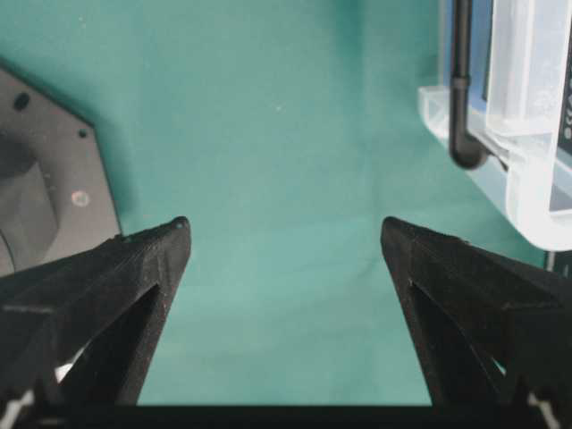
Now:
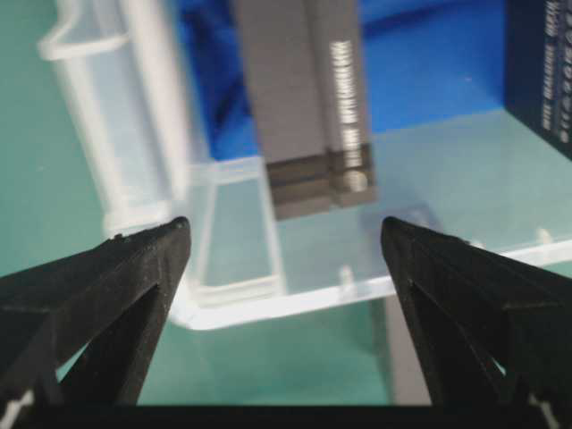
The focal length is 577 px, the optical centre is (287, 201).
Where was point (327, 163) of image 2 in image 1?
out of view
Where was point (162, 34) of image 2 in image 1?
out of view
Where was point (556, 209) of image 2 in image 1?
out of view
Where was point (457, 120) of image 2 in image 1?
out of view
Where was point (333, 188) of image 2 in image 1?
out of view
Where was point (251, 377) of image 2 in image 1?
[411, 346]
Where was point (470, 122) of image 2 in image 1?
out of view
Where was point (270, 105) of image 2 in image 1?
out of view
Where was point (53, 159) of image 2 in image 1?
[285, 101]
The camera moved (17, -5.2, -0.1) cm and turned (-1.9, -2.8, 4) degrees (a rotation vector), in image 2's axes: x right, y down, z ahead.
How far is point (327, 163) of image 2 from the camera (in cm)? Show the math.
Same point in image 1: out of view, so can't triangulate
Depth: about 28.2 cm
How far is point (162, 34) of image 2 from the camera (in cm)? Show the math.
Same point in image 1: out of view, so can't triangulate
Depth: about 27.6 cm
